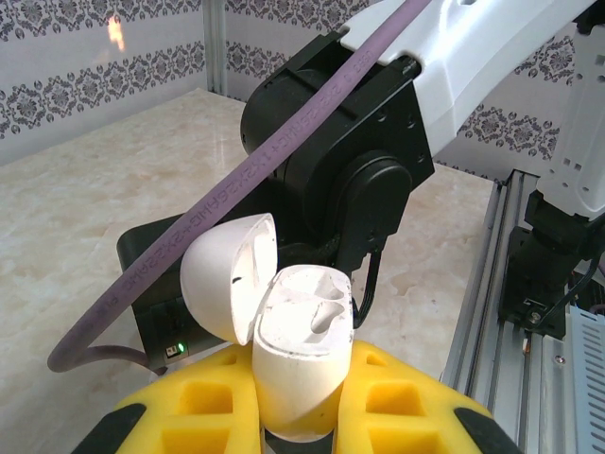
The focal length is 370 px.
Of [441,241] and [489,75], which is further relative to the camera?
[441,241]

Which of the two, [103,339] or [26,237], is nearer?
[103,339]

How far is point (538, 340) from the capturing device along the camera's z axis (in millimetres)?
417

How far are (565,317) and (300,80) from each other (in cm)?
45.1

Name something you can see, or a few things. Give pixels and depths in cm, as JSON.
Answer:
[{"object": "open white plastic charging case", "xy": [298, 363], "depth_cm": 6.7}]

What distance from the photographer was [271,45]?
33.54 inches

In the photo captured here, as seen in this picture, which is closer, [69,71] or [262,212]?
[262,212]

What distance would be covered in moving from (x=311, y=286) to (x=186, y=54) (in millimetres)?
912

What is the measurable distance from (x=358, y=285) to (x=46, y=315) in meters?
0.347

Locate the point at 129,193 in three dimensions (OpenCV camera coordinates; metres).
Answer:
(-0.254, -0.056, 0.565)

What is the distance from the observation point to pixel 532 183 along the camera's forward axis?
0.699 metres

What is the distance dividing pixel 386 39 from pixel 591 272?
44.5cm

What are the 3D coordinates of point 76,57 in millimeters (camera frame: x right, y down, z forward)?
(-388, -304, 647)

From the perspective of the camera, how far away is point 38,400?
0.321 meters

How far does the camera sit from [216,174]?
625mm

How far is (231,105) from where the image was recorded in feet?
2.825

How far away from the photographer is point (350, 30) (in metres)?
0.171

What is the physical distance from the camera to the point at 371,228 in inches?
6.22
